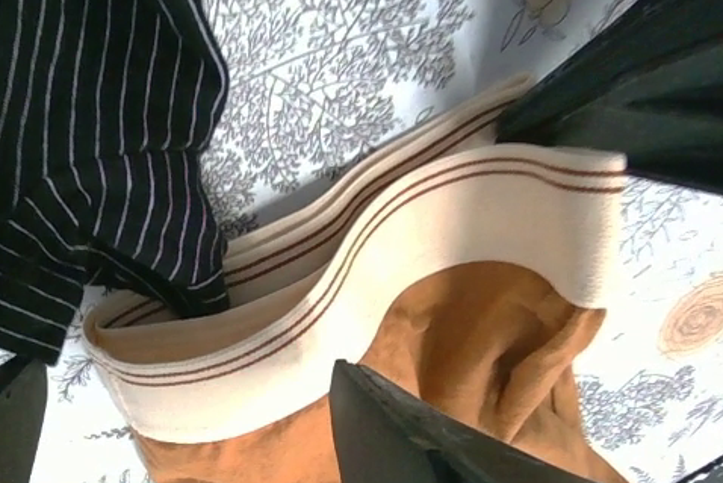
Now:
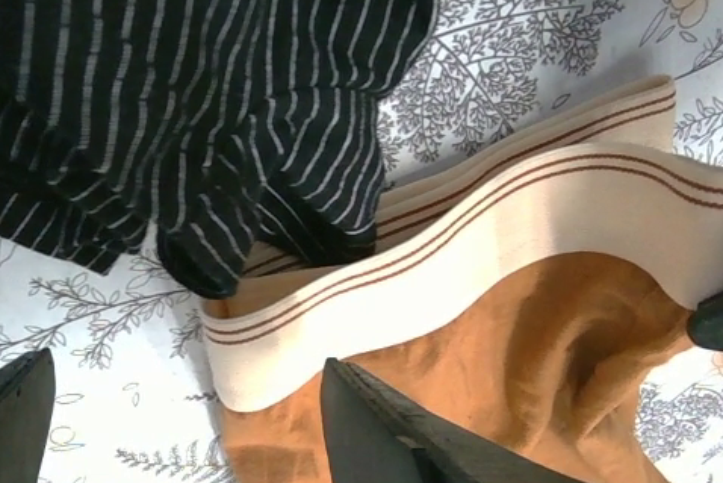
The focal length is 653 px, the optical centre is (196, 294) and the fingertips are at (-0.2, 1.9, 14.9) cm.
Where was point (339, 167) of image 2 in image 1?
[151, 229]
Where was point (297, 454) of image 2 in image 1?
out of view
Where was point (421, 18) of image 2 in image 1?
[211, 76]
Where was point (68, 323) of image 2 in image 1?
out of view
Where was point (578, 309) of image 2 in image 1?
[475, 320]
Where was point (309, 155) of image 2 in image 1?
[114, 220]
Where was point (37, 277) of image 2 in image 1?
out of view
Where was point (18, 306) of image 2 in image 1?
out of view
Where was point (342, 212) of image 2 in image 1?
[172, 270]
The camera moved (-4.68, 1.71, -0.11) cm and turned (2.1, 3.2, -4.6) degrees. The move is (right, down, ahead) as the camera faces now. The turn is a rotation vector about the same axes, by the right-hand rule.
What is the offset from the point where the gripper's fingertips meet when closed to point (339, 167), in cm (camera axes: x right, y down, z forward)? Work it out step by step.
Same point in image 1: (151, 229)
Lens distortion: small
With the camera's turn undone = (151, 229) rotated by (-2.1, -3.2, 4.6) degrees = (119, 248)
Shift in x = 119 - 339 = -220 px
Pixels from centre = 119 - 196 = -77 px
Depth = (focal length · move right - pixels from centre · move ahead) / shift = (653 · (-4.68) - (-77) · (-0.11)) / (-220) = (-3056.04 - 8.47) / (-220) = -3064.51 / (-220) = 13.9 cm
Right of the camera = (x - centre x) · depth / focal length = (339 - 196) · 13.9 / 653 = 3.0 cm
Down from the camera = (y - centre y) · depth / focal length = (167 - 294) · 13.9 / 653 = -2.7 cm
Offset = (right, down, depth) - fingertips = (3.0, -2.7, 13.9) - (-0.2, 1.9, 14.9) = (3.2, -4.6, -1.0) cm
Is that point where the fingertips would close? no
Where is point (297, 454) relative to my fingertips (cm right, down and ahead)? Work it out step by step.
Same point in image 1: out of view, so can't triangulate
Depth by eye ≈ 19.9 cm
Right of the camera = (x - centre x) · depth / focal length = (297 - 196) · 19.9 / 653 = 3.1 cm
Down from the camera = (y - centre y) · depth / focal length = (454 - 294) · 19.9 / 653 = 4.9 cm
Offset = (right, down, depth) - fingertips = (3.1, 4.9, 19.9) - (-0.2, 1.9, 14.9) = (3.3, 3.0, 5.0) cm
Is that point where the fingertips would close? no
